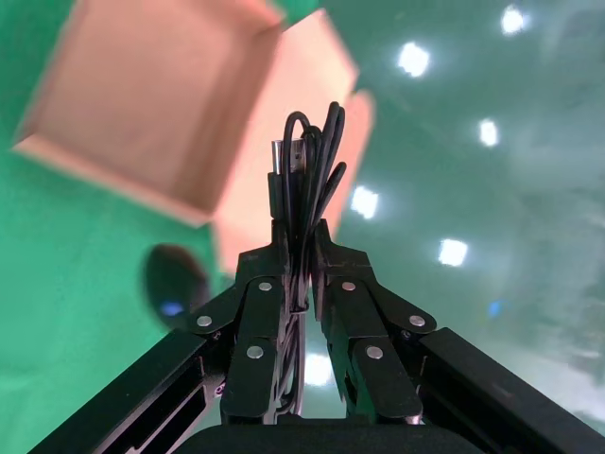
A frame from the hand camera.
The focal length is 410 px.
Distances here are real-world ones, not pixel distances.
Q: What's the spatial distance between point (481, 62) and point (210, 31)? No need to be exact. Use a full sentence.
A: Measured point to point, point (481, 62) and point (210, 31) are 0.49 metres apart.
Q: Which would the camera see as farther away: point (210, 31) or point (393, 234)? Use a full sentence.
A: Of point (210, 31) and point (393, 234), the more distant from the viewpoint is point (393, 234).
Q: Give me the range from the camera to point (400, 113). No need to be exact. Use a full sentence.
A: The z-distance from the camera to point (400, 113) is 0.59 metres.
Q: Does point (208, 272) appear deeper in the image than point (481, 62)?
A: No
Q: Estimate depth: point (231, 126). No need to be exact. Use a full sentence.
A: Point (231, 126) sits 0.41 metres from the camera.
